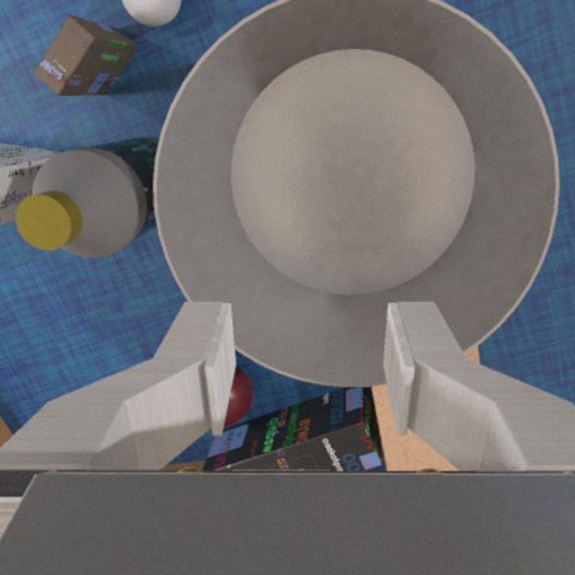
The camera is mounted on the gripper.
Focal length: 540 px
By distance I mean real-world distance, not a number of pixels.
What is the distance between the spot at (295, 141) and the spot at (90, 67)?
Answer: 14.7cm
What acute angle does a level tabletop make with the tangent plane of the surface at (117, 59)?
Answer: 90 degrees
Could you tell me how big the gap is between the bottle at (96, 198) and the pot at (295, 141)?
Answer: 1.4cm
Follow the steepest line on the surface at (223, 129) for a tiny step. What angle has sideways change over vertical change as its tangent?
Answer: 18 degrees
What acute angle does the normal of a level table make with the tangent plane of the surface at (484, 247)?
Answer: 14 degrees
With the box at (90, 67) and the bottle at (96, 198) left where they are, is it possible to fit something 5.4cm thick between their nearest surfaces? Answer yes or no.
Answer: No
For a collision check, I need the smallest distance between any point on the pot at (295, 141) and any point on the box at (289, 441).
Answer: 6.5cm
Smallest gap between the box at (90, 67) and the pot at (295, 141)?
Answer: 7.2cm
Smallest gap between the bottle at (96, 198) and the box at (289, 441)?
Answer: 19.7cm
